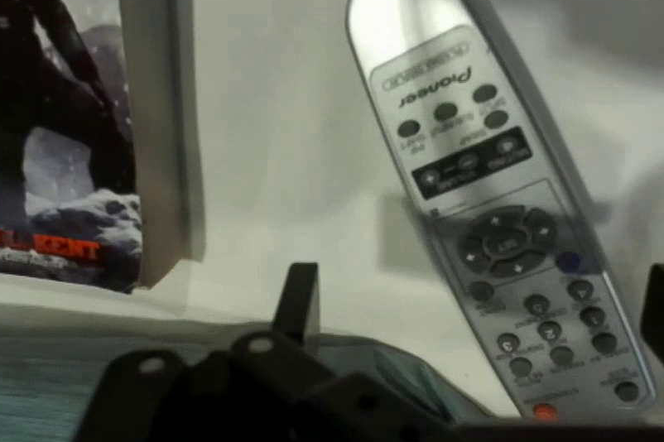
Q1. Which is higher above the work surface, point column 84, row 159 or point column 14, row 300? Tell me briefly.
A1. Point column 84, row 159 is higher.

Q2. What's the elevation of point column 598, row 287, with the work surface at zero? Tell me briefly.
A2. It's 15 millimeters up.

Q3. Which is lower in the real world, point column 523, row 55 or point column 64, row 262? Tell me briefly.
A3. Point column 523, row 55 is lower.

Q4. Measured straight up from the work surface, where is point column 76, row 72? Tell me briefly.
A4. It's 28 millimeters up.

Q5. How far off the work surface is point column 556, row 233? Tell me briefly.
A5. It's 17 millimeters up.

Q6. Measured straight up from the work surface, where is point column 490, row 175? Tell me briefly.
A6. It's 18 millimeters up.

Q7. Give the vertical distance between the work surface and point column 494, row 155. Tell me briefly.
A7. It's 18 millimeters up.

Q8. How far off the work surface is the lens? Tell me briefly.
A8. It's 195 millimeters up.

